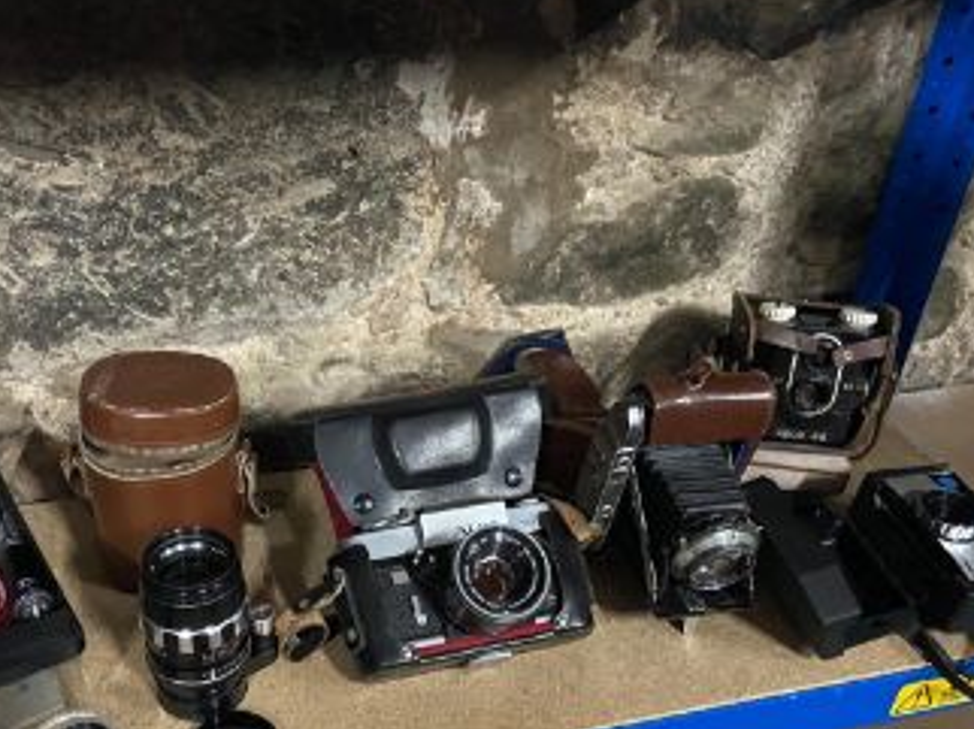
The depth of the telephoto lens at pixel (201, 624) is 88.6 centimetres.
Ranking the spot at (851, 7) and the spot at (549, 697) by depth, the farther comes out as the spot at (851, 7).
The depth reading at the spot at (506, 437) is 96.3 centimetres.
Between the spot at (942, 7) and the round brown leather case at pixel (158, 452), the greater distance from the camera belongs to the spot at (942, 7).
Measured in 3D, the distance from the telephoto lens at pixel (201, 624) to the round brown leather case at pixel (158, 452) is 12.2 centimetres.
